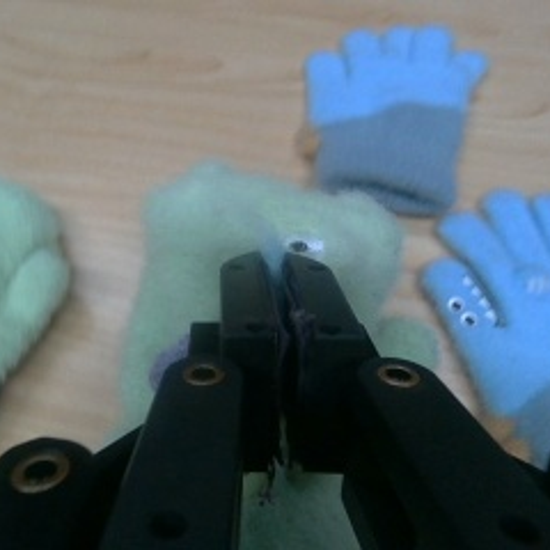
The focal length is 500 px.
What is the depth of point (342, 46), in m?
0.269
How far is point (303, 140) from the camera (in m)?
0.232
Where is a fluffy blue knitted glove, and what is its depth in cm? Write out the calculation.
Pixel: (388, 88)
Edge pixels: (308, 92), (462, 130)
Apparent size = sqrt((462 - 308)^2 + (130 - 92)^2) = 159 px
Actual size ≈ 7.4 cm
Depth = focal length * actual size / apparent size = 500 * 7.4 / 159 = 23.3 cm
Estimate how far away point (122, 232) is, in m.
0.214
